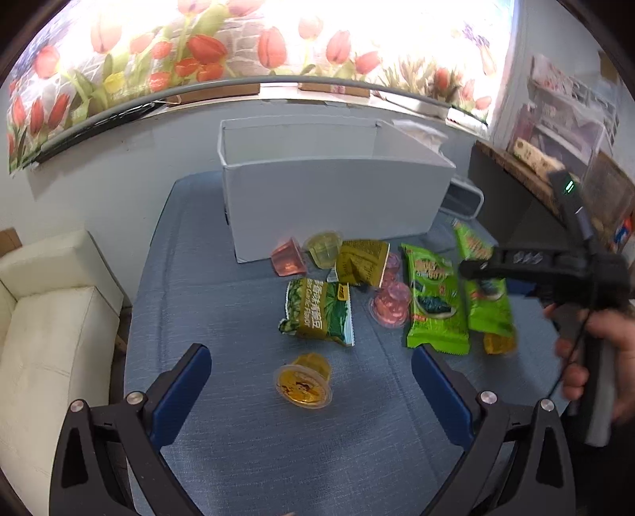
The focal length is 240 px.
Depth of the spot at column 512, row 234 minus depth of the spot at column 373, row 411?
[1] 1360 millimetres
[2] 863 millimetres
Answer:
2
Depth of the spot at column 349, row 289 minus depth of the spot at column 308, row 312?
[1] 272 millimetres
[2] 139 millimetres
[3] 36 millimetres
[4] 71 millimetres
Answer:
3
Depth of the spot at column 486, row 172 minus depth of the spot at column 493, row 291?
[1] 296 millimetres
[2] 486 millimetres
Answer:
2
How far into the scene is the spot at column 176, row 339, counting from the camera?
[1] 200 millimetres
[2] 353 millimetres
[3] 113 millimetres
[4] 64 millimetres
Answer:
1
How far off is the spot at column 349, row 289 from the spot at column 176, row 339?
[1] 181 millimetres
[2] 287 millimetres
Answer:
1
